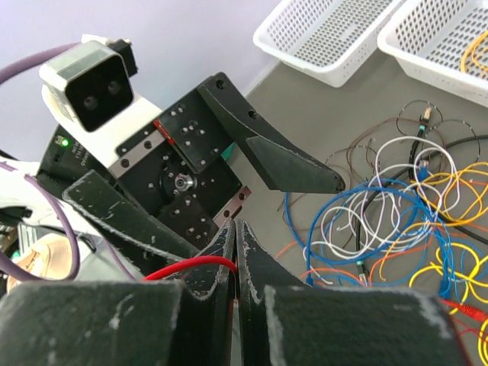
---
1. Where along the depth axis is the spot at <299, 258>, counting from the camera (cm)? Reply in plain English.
Depth: 55 centimetres.
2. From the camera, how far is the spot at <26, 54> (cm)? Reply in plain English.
I'd estimate 56 centimetres.
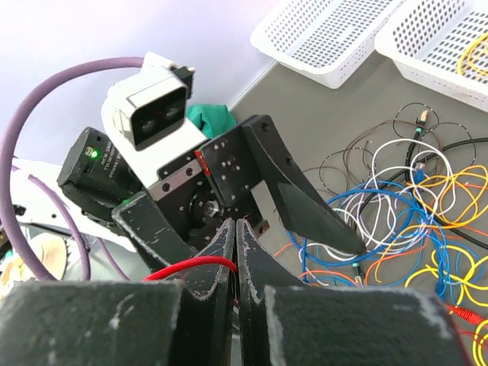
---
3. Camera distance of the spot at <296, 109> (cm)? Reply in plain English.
Around 68 centimetres.
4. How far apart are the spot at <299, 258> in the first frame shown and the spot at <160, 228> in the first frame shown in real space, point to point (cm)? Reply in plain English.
Roughly 42 centimetres in a straight line.
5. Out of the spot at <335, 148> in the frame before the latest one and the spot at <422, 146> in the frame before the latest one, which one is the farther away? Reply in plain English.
The spot at <335, 148> in the frame before the latest one is the more distant one.
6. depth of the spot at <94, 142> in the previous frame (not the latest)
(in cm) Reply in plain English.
That's 20 centimetres.
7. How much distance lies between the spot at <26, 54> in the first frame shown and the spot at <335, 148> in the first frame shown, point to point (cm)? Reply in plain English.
Estimated: 62 centimetres.
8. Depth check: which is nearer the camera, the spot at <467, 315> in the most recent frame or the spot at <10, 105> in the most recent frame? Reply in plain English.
The spot at <467, 315> in the most recent frame.
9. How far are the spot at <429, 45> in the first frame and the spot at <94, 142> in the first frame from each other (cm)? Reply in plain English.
It's about 65 centimetres.
